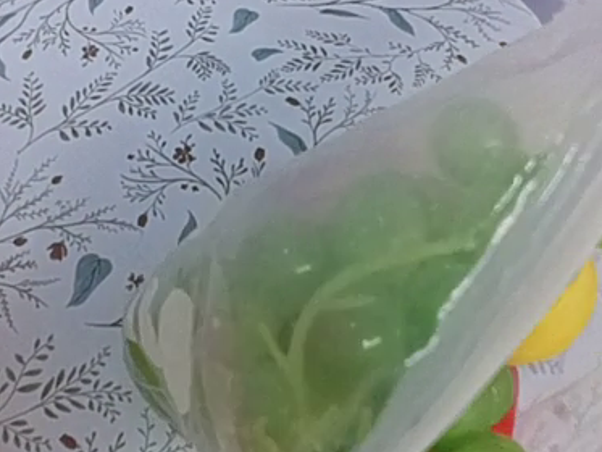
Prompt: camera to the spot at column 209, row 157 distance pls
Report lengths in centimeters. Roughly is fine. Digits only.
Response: 33

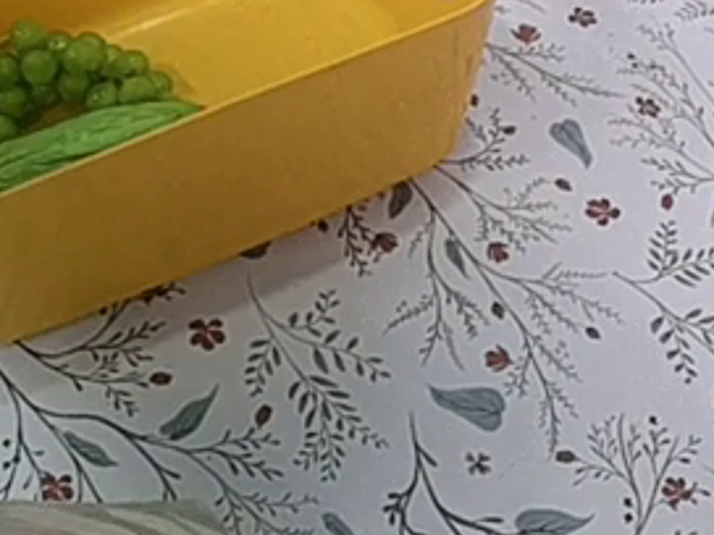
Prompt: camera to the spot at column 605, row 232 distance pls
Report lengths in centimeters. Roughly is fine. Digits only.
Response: 43

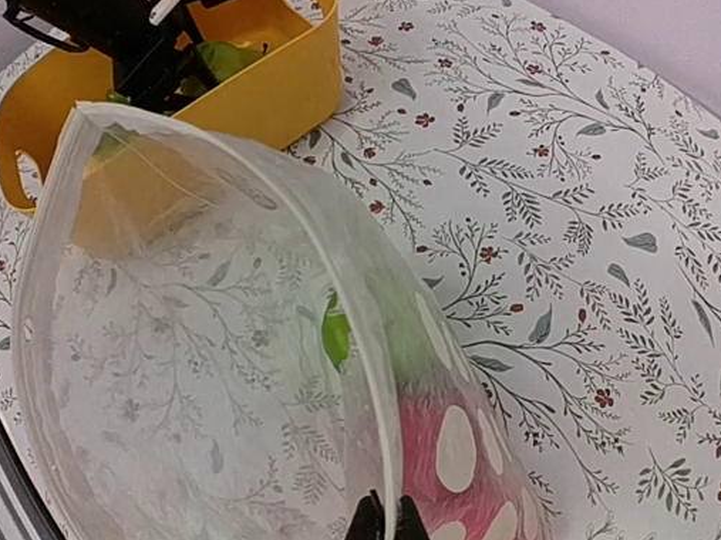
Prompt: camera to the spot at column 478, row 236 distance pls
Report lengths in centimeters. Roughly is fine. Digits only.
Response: 37

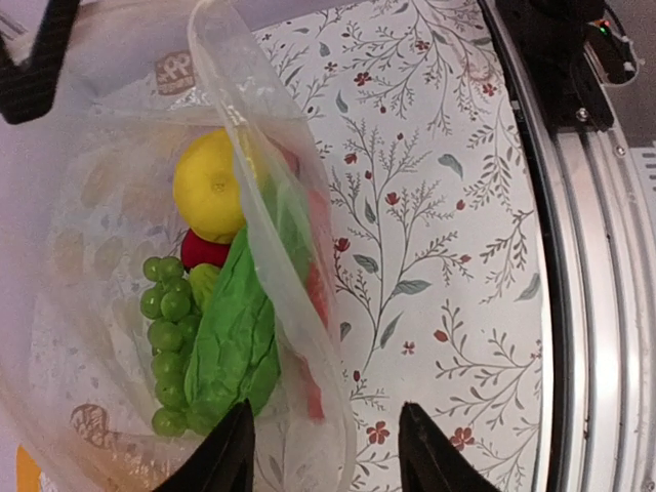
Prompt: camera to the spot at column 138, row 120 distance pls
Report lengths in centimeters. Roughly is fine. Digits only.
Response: 47

